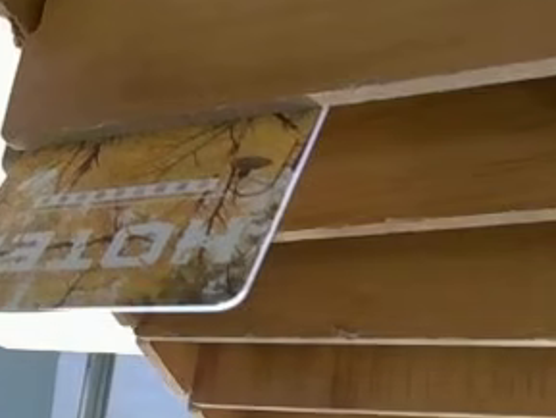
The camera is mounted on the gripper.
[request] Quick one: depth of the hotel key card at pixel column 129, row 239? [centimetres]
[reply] Approximately 11.7 cm.
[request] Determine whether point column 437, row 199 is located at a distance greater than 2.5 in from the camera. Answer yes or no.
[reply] yes
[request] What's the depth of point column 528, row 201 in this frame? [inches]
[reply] The depth is 5.2 in.
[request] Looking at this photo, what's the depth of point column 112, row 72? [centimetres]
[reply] Estimated at 14.4 cm.
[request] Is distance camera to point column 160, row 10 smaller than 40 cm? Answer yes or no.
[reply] yes
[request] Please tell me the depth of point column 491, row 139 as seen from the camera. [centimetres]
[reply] Close to 13.9 cm.
